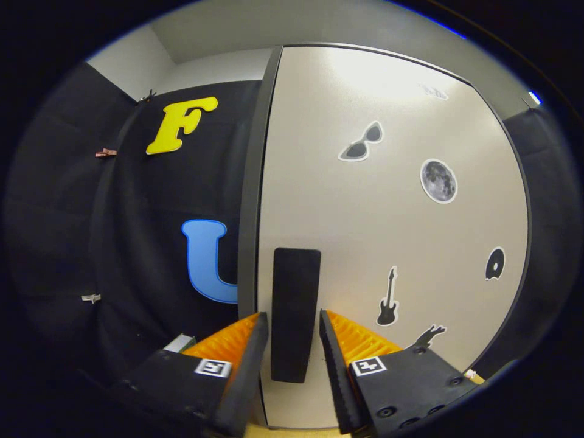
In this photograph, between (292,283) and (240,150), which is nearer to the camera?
(292,283)

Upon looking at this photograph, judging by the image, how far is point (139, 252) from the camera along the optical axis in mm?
609

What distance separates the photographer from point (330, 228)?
0.467ft

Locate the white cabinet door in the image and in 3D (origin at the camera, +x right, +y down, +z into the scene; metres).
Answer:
(386, 200), at (0.072, -0.017, 0.141)

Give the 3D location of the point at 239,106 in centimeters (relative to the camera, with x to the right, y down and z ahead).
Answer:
(-21.0, -51.7, 65.4)

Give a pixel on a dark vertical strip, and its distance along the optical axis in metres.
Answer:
(253, 182), 0.151 metres

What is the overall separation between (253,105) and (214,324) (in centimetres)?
94.1

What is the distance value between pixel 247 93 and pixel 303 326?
904 mm

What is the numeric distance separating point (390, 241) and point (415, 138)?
0.112 meters

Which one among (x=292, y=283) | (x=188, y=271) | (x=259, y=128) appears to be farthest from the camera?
(x=188, y=271)

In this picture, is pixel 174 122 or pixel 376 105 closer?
pixel 376 105

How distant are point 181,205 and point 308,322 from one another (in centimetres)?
64.7

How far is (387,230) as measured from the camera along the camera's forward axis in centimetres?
13.9

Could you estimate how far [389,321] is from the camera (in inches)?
5.16

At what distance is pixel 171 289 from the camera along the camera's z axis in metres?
0.593

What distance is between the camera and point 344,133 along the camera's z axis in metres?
0.148

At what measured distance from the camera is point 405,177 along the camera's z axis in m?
0.141

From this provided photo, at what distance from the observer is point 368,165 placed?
14.4cm

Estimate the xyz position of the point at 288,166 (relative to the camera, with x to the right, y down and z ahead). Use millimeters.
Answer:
(-3, -47, 150)
